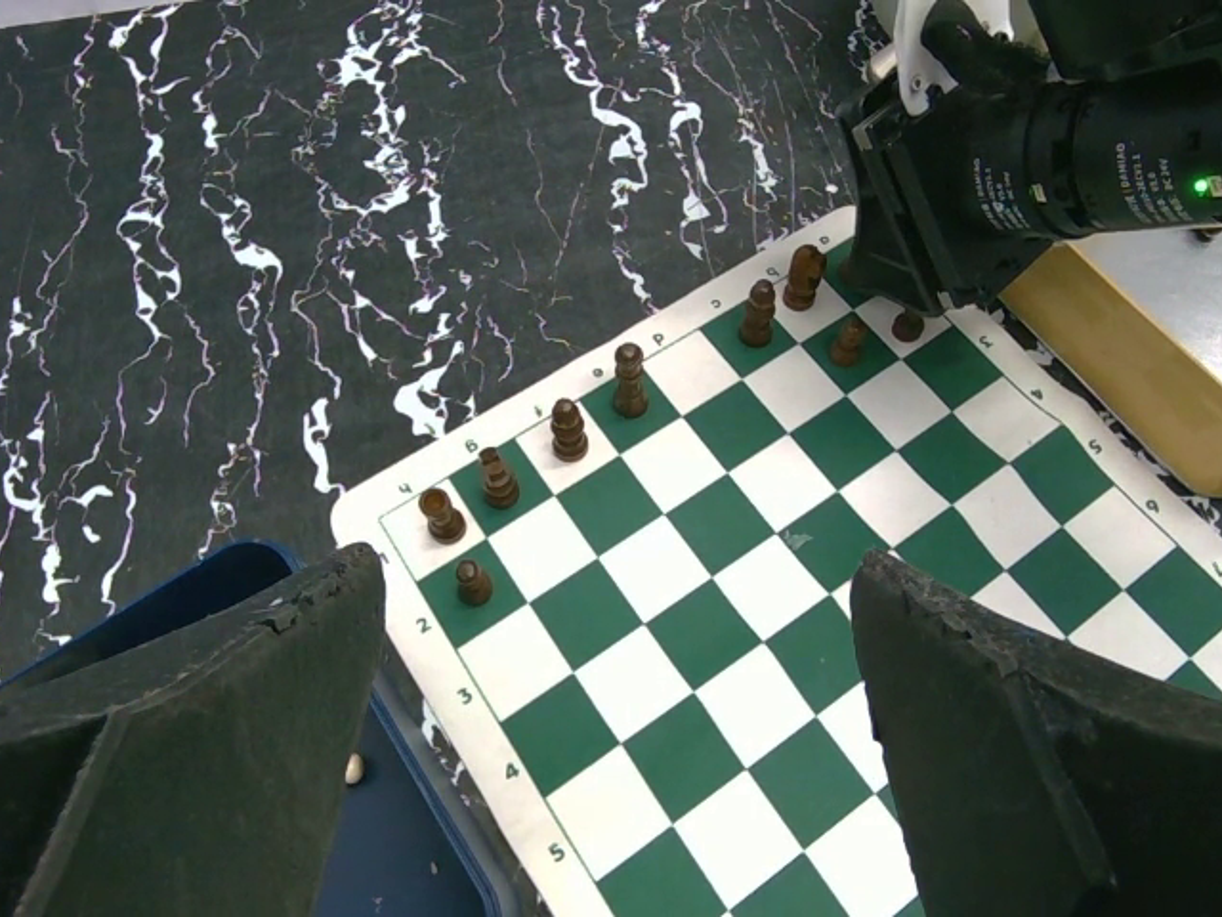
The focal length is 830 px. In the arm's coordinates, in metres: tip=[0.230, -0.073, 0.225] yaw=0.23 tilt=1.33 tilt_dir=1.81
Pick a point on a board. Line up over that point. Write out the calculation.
Board: pixel (646, 702)
Spot straight below the gripper: (621, 736)
Offset right in the picture ≈ 0.009 m
Offset up in the picture ≈ 0.014 m
Picture right, in the arm's axes = (cos(yaw), sin(yaw)) = (cos(0.23), sin(0.23)) = (0.974, 0.228)
Picture up, in the arm's axes = (-sin(yaw), cos(yaw)) = (-0.228, 0.974)
Move = offset right · picture right + offset up · picture up = 0.009 · (0.974, 0.228) + 0.014 · (-0.228, 0.974) = (0.006, 0.016) m
Target = tip + move = (0.230, -0.073) + (0.006, 0.016) = (0.236, -0.057) m
Length of the move = √(0.006² + 0.016²) = 0.017 m
Already lined up (within 0.02 m)? 0.017 < 0.02, so yes
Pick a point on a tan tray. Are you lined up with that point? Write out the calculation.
Tan tray: pixel (1207, 438)
Spot straight below the gripper: (621, 736)
Offset right in the picture ≈ 0.259 m
Offset up in the picture ≈ 0.122 m
Picture right, in the arm's axes = (cos(yaw), sin(yaw)) = (cos(0.23), sin(0.23)) = (0.974, 0.228)
Picture up, in the arm's axes = (-sin(yaw), cos(yaw)) = (-0.228, 0.974)
Move = offset right · picture right + offset up · picture up = 0.259 · (0.974, 0.228) + 0.122 · (-0.228, 0.974) = (0.224, 0.178) m
Target = tip + move = (0.230, -0.073) + (0.224, 0.178) = (0.454, 0.105) m
Length of the move = √(0.224² + 0.178²) = 0.286 m
Lined up (within 0.02 m)? 0.286 ≥ 0.02, so no
